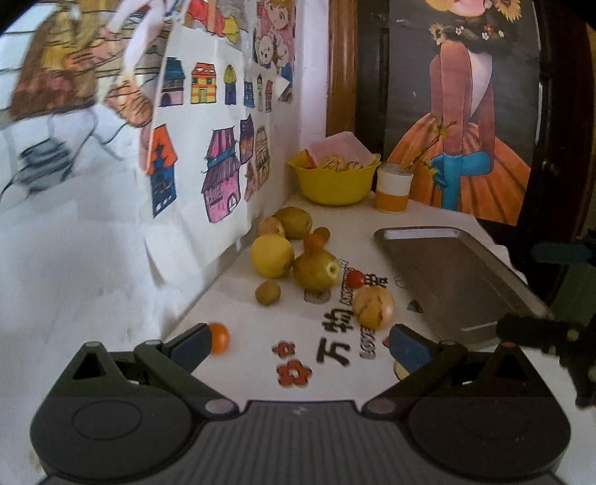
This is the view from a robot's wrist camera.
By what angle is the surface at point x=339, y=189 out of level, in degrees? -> 67°
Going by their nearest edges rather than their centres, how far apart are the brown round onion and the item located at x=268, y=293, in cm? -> 8.2 cm
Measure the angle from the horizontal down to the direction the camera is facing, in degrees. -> 26°
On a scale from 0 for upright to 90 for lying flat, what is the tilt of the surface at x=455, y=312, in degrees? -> 88°
